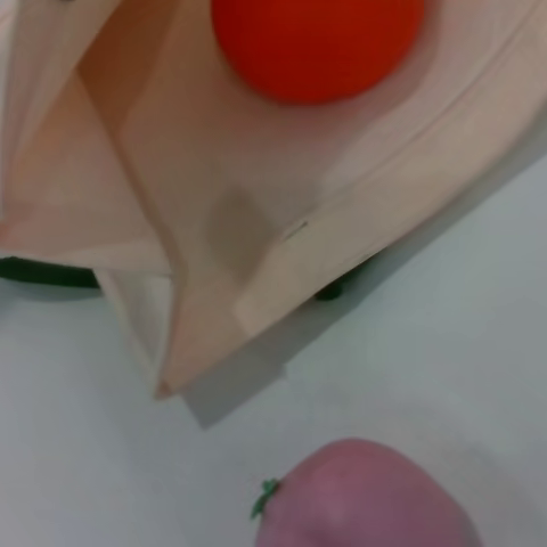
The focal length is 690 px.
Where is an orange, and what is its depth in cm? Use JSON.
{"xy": [298, 50], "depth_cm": 27.0}
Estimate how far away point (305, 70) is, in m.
0.276
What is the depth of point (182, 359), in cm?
26.4
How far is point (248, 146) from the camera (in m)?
0.300
